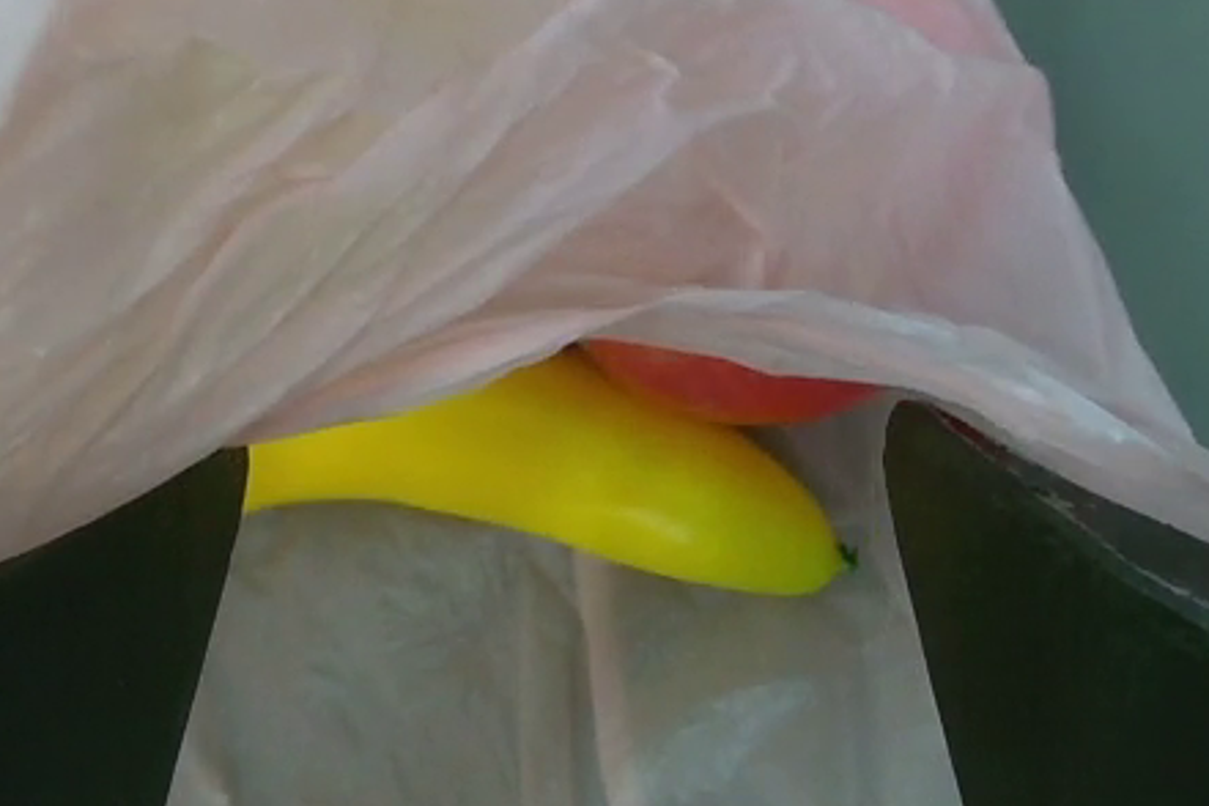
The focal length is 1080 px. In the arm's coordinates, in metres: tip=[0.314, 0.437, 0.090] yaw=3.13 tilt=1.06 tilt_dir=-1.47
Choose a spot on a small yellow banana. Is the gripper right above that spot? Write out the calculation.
Small yellow banana: at (549, 453)
Where the gripper would land: (587, 428)
Error right in the image ≈ -0.006 m
Error up in the image ≈ -0.004 m
Image right, in the arm's axes = (cos(yaw), sin(yaw)) = (cos(3.13), sin(3.13)) = (-1.000, 0.012)
Image up, in the arm's axes = (-sin(yaw), cos(yaw)) = (-0.012, -1.000)
Move = error right * image right + error up * image up = -0.006 * (-1.000, 0.012) + (-0.004) * (-0.012, -1.000) = (0.006, 0.004) m
Goal = tip + move = (0.314, 0.437) + (0.006, 0.004) = (0.320, 0.441) m
Length of the move = sqrt(0.006^2 + 0.004^2) = 0.007 m
Lined up (within 0.02 m)? 0.007 < 0.02, so yes
